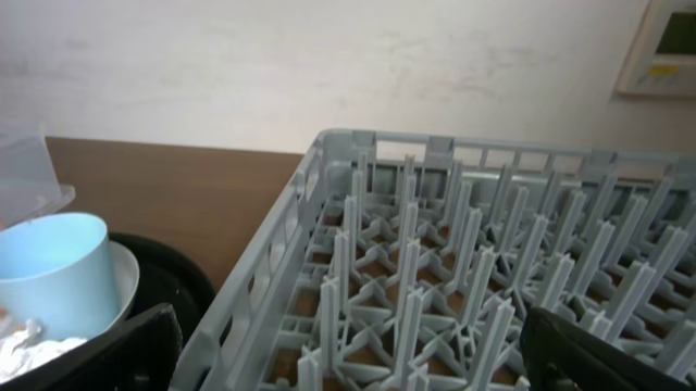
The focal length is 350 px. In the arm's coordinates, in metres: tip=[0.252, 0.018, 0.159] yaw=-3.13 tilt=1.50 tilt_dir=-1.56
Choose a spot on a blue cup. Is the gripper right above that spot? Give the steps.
Blue cup: pixel (59, 291)
Where the gripper would land: below the image
Gap right in the image: about -0.171 m
Gap up in the image: about 0.088 m
Image right, in the arm's axes = (cos(yaw), sin(yaw)) = (cos(-3.13), sin(-3.13)) = (-1.000, -0.012)
Image up, in the arm's axes = (-sin(yaw), cos(yaw)) = (0.012, -1.000)
Move = gap right * image right + gap up * image up = -0.171 * (-1.000, -0.012) + 0.088 * (0.012, -1.000) = (0.172, -0.086) m
New position = tip + move = (0.252, 0.018) + (0.172, -0.086) = (0.424, -0.068) m
Length of the move = sqrt(0.172^2 + (-0.086)^2) = 0.192 m
Lined up (within 0.02 m)? 0.192 >= 0.02, so no
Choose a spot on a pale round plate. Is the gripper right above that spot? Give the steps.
Pale round plate: pixel (126, 269)
Where the gripper would land: below the image
Gap right in the image: about -0.193 m
Gap up in the image: about 0.172 m
Image right, in the arm's axes = (cos(yaw), sin(yaw)) = (cos(-3.13), sin(-3.13)) = (-1.000, -0.012)
Image up, in the arm's axes = (-sin(yaw), cos(yaw)) = (0.012, -1.000)
Move = gap right * image right + gap up * image up = -0.193 * (-1.000, -0.012) + 0.172 * (0.012, -1.000) = (0.195, -0.170) m
New position = tip + move = (0.252, 0.018) + (0.195, -0.170) = (0.447, -0.152) m
Length of the move = sqrt(0.195^2 + (-0.170)^2) = 0.259 m
Lined up (within 0.02 m)? 0.259 >= 0.02, so no
